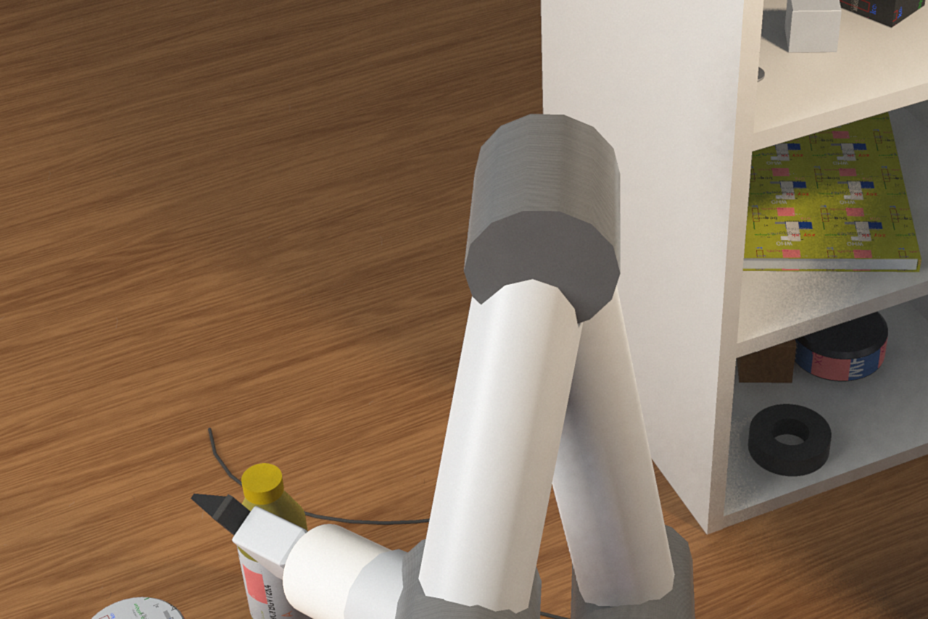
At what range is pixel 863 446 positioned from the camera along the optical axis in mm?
1423

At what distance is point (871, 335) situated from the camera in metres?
1.479

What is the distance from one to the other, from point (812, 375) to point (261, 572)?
1.774 feet

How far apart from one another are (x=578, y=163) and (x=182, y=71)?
112.8 centimetres

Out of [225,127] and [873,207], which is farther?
[225,127]

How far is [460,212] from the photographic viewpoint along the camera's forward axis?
1.730 meters

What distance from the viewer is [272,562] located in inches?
41.46

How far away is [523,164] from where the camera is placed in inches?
36.47

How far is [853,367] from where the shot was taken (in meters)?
1.470

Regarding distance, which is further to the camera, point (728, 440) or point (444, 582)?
point (728, 440)

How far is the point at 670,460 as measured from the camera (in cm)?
140.5

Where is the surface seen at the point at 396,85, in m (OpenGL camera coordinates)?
(-0.077, 0.258, -1.922)

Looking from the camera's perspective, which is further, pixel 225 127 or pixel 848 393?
pixel 225 127

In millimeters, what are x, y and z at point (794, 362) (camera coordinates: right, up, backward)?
(291, -47, -1471)

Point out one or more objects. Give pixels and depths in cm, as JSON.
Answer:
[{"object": "book", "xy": [831, 204], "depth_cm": 135.2}]

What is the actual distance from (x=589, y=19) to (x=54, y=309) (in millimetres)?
649

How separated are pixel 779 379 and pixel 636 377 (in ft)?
0.485

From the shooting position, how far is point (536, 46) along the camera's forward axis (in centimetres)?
197.3
